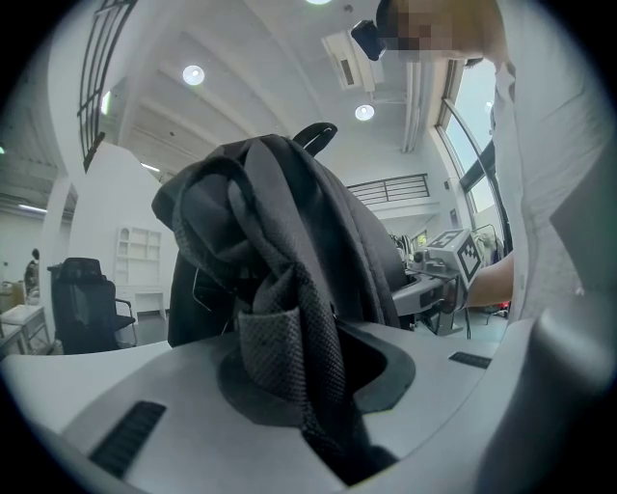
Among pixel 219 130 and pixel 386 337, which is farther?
pixel 219 130

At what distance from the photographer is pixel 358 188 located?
4.138 metres

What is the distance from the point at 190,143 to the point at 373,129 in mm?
6255

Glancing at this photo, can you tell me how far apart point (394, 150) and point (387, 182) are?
1156 mm

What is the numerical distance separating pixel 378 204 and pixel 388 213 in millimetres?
389

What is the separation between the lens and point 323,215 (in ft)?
0.401

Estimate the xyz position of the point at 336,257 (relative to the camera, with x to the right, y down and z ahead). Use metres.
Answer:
(0.023, 0.009, 0.120)

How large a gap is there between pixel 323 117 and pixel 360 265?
5.142m

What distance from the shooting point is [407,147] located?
331.1 centimetres

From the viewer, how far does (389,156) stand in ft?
12.013

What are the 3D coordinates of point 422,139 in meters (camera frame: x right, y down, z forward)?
(3.026, -2.872, 2.779)

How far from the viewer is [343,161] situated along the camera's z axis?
4305 millimetres

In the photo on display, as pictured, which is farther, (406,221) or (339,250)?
(406,221)

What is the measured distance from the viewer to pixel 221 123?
3.473 metres

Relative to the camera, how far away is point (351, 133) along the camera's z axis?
12.850 feet

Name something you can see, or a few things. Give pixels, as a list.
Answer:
- black office chair (83, 303)
- black backpack (288, 223)

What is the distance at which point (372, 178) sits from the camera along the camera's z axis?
3.907 meters

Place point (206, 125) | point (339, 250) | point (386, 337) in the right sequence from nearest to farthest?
point (386, 337), point (339, 250), point (206, 125)
